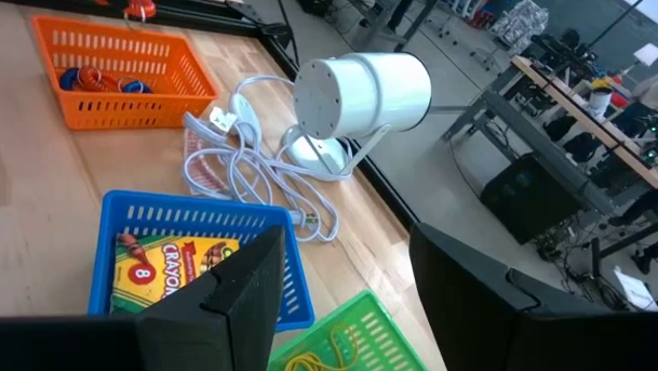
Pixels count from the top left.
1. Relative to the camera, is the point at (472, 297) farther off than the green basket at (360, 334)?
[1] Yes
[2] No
2
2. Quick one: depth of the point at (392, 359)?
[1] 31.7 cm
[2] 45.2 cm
1
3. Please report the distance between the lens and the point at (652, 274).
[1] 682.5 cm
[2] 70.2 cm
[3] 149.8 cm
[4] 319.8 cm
4
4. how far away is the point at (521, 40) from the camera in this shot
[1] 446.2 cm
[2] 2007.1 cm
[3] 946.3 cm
1
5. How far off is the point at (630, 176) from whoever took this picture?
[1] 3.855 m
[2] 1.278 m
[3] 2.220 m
3
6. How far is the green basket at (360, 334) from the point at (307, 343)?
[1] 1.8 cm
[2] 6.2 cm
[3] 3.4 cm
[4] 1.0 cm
2
